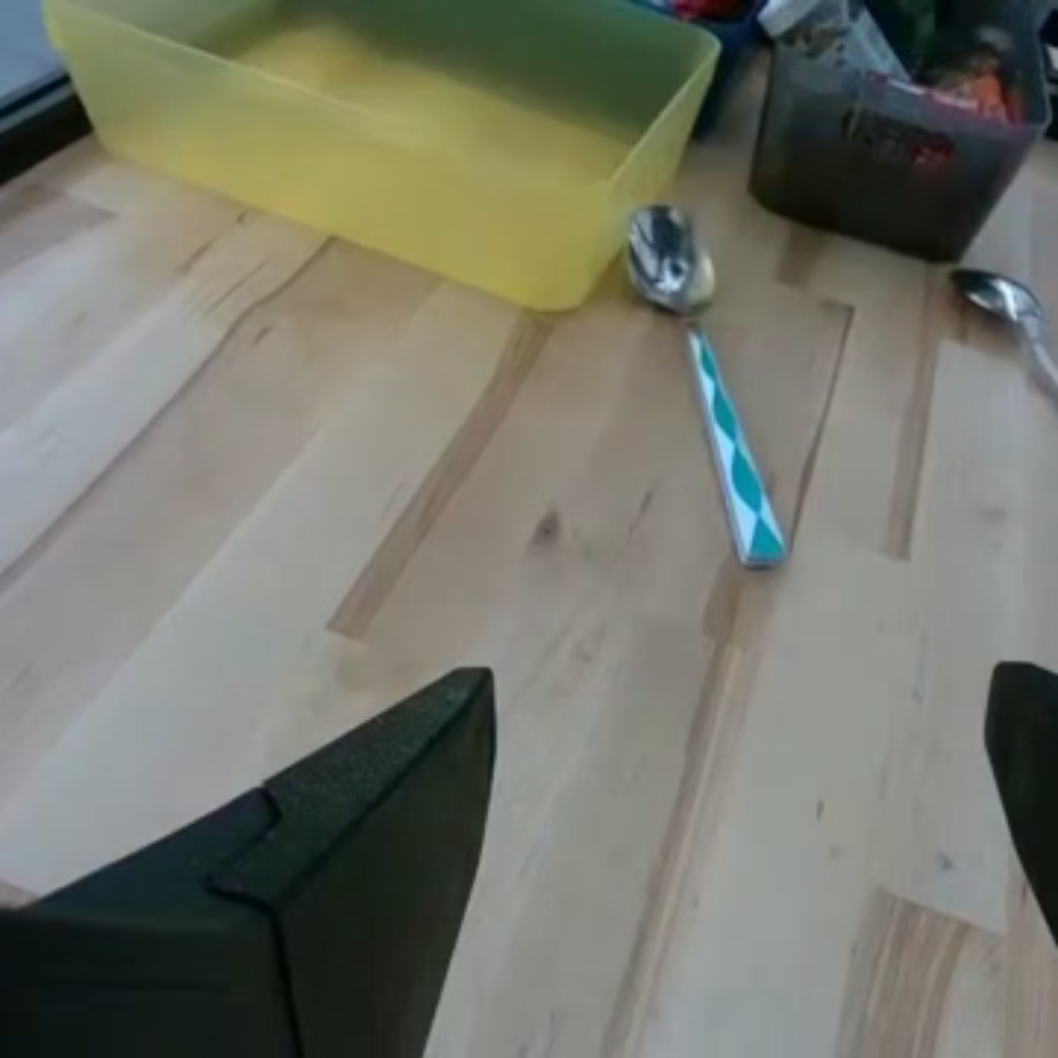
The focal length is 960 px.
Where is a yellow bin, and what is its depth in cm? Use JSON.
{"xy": [506, 116], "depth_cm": 51.4}
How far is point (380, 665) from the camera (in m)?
0.286
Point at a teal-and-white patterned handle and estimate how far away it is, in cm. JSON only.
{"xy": [747, 501], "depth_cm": 34.8}
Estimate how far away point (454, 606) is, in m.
0.305
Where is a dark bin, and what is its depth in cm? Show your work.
Location: (883, 166)
Edge pixels: (750, 173), (1046, 124)
Size in pixels = sqrt((1046 - 750)^2 + (173 - 124)^2) = 300 px
Physical size: about 14.5 cm
Depth = focal length * physical size / size in pixels = 960 * 14.5 / 300 = 46.4 cm
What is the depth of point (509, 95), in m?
0.528
